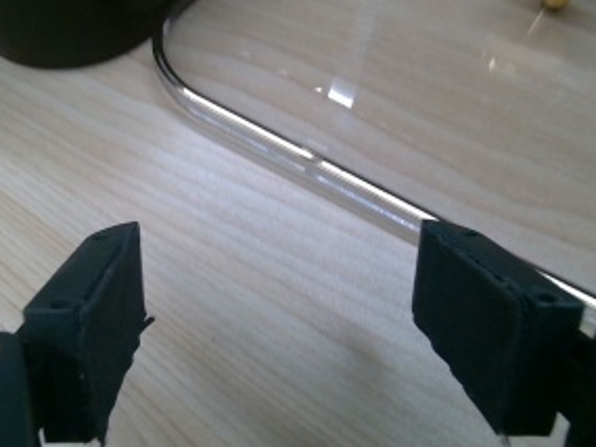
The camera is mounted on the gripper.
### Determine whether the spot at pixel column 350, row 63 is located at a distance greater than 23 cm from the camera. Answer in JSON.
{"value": false}

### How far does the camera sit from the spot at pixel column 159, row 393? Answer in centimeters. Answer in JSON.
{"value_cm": 11.3}

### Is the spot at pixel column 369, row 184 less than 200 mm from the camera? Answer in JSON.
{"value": true}

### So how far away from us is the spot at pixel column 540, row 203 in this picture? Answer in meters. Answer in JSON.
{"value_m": 0.150}

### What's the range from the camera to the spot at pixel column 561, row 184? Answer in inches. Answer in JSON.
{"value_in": 6.0}

